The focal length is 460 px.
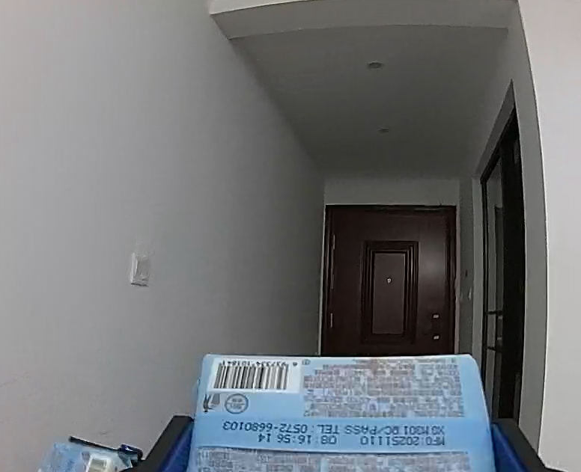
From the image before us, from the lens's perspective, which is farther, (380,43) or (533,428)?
(380,43)

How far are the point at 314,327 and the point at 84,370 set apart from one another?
2997mm

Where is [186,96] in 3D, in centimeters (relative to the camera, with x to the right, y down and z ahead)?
(-39.6, -53.2, 166.2)

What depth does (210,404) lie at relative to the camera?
0.107 metres

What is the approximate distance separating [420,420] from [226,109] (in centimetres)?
205.9

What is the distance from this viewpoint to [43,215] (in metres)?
0.964

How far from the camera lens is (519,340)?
2.039 metres

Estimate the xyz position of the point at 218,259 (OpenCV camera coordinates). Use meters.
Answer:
(-0.312, 0.096, 1.974)

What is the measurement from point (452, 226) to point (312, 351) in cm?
170.1

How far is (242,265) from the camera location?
2.257 m

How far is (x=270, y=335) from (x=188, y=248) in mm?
1197

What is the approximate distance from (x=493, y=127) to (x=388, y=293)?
208.6cm

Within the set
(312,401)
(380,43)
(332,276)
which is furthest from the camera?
(332,276)

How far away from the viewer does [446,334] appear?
3.855 meters

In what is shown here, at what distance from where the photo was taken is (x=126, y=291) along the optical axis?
51.50 inches

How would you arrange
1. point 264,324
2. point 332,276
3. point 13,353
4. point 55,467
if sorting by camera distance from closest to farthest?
point 55,467 → point 13,353 → point 264,324 → point 332,276

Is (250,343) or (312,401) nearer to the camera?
(312,401)

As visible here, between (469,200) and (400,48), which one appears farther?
(469,200)

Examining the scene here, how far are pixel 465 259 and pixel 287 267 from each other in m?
1.458

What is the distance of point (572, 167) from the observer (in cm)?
133.1

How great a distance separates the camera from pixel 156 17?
1.392 metres

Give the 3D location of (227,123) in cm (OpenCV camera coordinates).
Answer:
(-29.1, -52.3, 206.9)

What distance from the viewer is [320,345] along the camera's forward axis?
4.115 m
